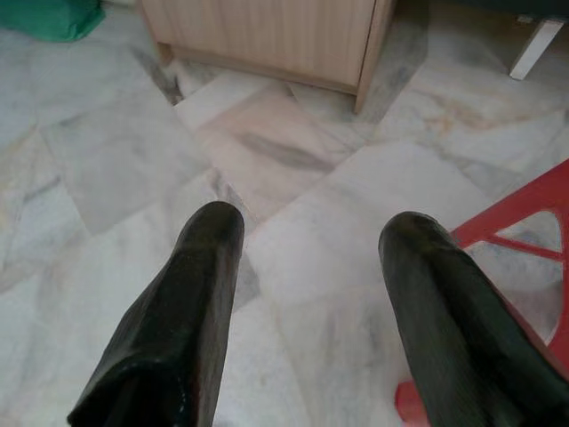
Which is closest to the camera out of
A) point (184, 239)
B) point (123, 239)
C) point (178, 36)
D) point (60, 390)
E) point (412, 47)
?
point (184, 239)

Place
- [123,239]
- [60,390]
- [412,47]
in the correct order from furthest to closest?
1. [412,47]
2. [123,239]
3. [60,390]

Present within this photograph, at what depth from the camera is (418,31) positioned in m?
1.037

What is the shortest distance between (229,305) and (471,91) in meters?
1.042

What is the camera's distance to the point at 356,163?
0.856 m

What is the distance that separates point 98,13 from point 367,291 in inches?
43.55

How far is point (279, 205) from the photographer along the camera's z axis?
81.1 cm

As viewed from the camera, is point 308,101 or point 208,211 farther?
point 308,101

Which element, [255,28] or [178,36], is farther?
[178,36]

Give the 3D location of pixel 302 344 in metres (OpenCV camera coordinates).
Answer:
(0.027, 0.247, 0.683)

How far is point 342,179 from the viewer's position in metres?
0.838

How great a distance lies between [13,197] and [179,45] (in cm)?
53.7

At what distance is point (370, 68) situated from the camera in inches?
31.53

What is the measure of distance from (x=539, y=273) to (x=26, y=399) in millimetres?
1013

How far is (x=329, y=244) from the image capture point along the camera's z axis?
2.526ft

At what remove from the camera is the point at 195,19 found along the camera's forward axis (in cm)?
82.2

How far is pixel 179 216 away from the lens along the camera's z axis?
806 mm

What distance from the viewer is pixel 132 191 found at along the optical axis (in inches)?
32.83

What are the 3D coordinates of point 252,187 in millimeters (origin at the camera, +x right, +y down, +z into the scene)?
(-81, -61, 832)

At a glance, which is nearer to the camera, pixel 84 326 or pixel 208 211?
pixel 208 211

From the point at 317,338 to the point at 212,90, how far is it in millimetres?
675

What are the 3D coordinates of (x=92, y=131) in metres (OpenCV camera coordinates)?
(-0.494, -0.209, 0.906)

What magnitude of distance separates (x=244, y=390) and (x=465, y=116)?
81.3 centimetres
